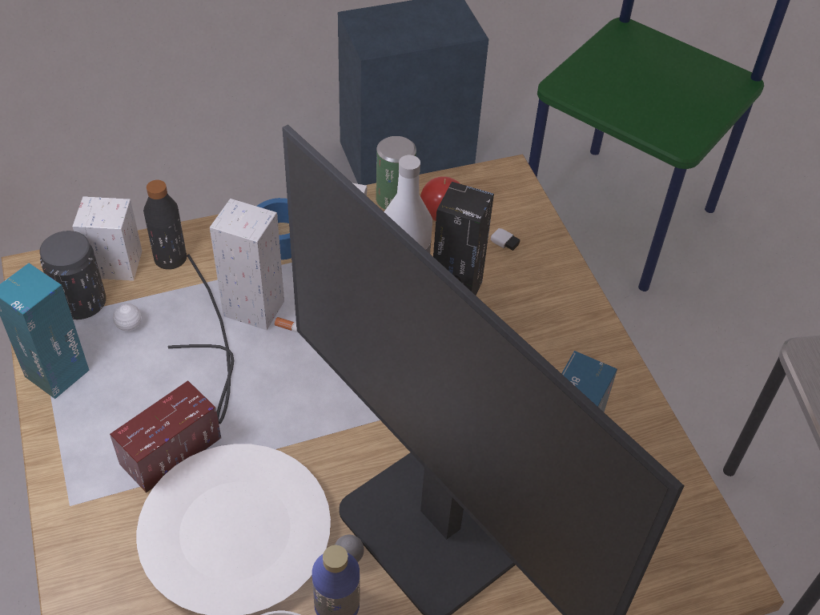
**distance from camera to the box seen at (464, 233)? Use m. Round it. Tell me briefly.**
Estimated at 1.6 m.

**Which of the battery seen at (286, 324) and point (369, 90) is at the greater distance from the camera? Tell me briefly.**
That's point (369, 90).

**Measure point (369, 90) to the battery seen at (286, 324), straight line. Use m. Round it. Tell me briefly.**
1.2 m

